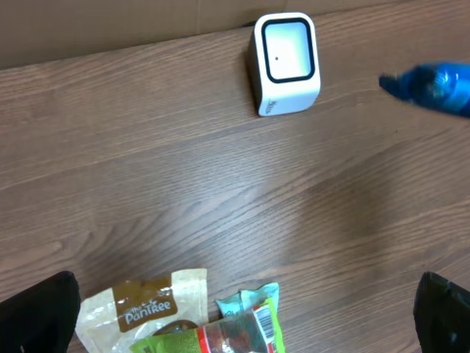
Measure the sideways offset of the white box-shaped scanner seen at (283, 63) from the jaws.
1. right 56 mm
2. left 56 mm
1.
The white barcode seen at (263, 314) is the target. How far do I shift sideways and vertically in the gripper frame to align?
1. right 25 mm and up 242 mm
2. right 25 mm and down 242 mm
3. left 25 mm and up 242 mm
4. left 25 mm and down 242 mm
2.
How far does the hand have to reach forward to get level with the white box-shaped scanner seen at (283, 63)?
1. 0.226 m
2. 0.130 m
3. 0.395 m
3.
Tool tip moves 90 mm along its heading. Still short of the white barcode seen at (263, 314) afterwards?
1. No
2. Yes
2.
